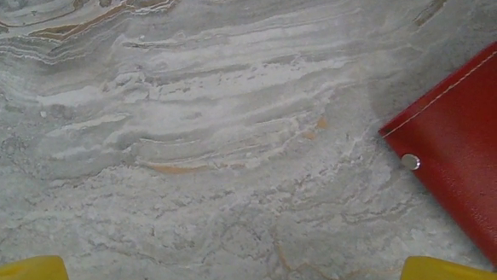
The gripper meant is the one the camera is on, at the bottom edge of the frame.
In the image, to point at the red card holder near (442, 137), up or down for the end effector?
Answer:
Up
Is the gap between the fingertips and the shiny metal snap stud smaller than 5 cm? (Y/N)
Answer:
N
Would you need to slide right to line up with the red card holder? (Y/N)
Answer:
Y
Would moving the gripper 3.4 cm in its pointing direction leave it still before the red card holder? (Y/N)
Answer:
Y
